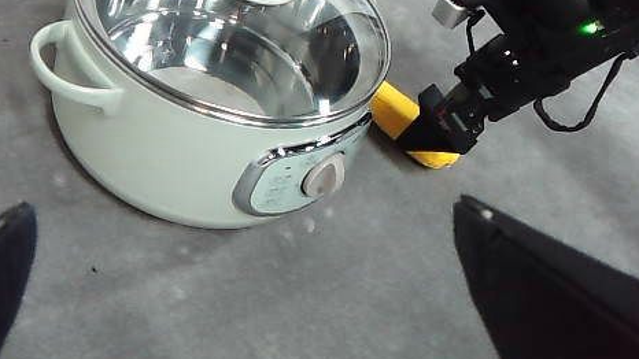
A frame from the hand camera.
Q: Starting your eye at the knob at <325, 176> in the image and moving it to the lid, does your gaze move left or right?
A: left
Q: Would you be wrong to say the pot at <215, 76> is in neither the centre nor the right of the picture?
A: no
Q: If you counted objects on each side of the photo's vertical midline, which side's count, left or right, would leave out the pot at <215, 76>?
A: right
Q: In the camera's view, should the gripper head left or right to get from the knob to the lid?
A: left
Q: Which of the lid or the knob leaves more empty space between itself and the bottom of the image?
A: the lid
